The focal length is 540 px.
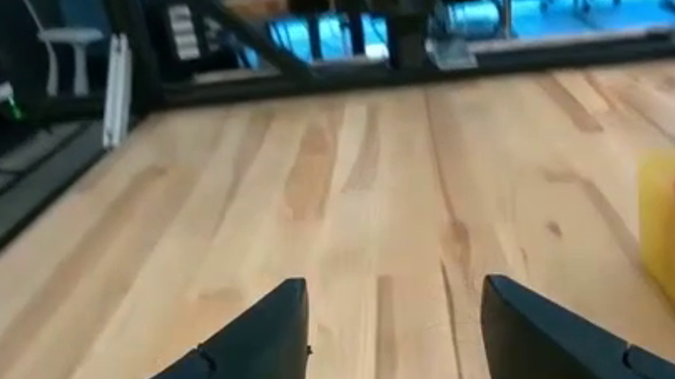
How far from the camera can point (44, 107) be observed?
2.661ft

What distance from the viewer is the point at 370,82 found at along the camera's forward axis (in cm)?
73.0

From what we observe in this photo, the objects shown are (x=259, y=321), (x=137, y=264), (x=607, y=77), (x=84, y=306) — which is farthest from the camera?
(x=607, y=77)

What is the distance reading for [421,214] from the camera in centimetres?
42.6

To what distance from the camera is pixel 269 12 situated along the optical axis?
5.504 ft

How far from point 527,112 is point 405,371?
15.37 inches

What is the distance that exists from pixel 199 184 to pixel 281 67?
0.829ft

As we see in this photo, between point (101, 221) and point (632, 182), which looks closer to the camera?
point (632, 182)

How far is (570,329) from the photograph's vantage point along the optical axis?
7.9cm

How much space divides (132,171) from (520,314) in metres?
0.563

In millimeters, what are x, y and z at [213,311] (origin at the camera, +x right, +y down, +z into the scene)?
(-81, 80, 355)

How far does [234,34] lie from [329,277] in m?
0.437

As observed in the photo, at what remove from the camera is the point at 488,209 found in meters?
0.420

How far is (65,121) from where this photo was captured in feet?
2.574

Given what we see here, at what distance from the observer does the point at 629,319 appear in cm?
29.5

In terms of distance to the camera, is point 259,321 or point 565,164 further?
point 565,164

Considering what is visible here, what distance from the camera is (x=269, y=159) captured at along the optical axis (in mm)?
568

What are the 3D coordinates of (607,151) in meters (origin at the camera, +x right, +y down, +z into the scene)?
(0.241, -0.034, 0.480)

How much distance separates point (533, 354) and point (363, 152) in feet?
1.552

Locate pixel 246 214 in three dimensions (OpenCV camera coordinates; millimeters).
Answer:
(-77, 22, 465)

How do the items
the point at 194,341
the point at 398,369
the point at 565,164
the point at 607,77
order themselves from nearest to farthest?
the point at 398,369
the point at 194,341
the point at 565,164
the point at 607,77

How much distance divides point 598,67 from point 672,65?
8.4 cm
